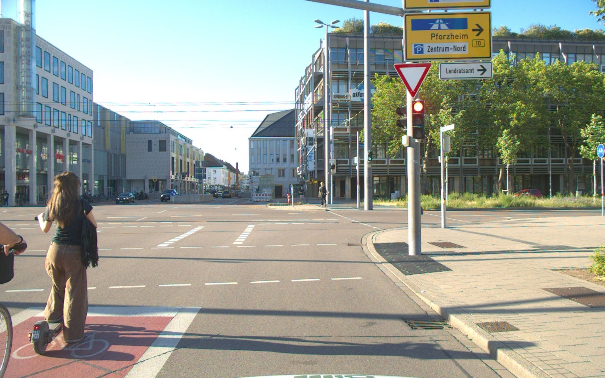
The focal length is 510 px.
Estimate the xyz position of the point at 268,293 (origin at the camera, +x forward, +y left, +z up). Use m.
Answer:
(7.34, 0.56, -1.48)

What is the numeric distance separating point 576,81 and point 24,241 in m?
64.2

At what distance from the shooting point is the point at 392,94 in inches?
2306

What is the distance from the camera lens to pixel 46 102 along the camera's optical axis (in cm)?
6887

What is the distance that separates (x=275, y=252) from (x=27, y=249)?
8.48 m

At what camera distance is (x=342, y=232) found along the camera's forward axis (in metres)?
16.4

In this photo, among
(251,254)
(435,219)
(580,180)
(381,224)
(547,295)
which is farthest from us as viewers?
(580,180)

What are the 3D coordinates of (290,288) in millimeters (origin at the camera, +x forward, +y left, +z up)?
(7752, 256, -1490)

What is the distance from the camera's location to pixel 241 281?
825 centimetres

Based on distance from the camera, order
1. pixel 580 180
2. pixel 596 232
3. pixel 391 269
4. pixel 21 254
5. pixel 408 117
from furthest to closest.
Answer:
pixel 580 180, pixel 408 117, pixel 596 232, pixel 391 269, pixel 21 254

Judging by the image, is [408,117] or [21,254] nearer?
[21,254]

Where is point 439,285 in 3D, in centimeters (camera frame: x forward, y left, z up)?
(788, -205, -148)

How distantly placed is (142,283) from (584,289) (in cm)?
655

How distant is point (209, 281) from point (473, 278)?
168 inches

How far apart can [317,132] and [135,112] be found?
4084 cm

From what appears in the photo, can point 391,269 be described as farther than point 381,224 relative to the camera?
No

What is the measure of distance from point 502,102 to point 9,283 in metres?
71.8

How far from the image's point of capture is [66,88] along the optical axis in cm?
7547

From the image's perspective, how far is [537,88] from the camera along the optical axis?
5728cm

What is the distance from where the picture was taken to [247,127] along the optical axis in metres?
37.1

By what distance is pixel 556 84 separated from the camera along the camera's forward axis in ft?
182

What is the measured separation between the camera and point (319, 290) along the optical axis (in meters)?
7.54

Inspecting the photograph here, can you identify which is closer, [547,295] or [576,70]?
[547,295]
